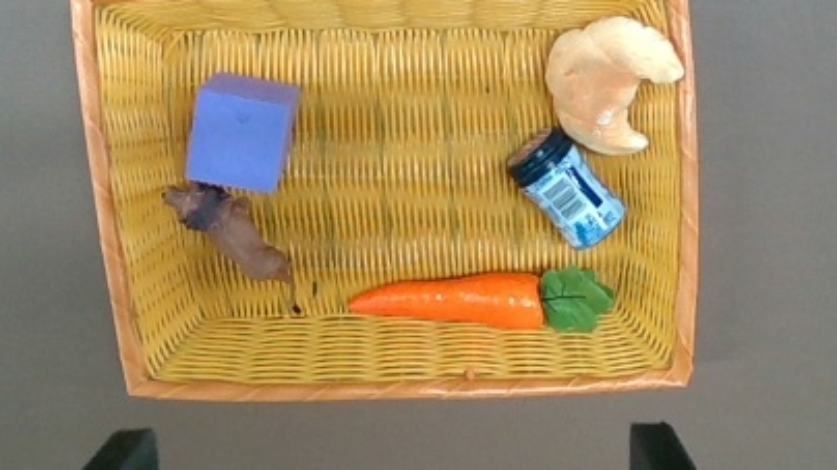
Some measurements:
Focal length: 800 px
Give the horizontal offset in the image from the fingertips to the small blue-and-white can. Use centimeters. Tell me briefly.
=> Around 9.6 cm to the right.
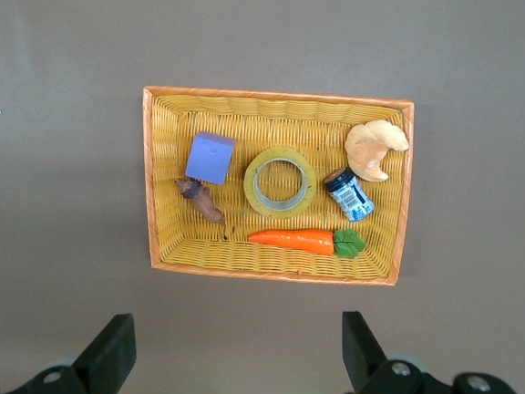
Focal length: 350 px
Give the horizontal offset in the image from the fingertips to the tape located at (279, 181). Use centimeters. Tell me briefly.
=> Around 4.2 cm to the right.
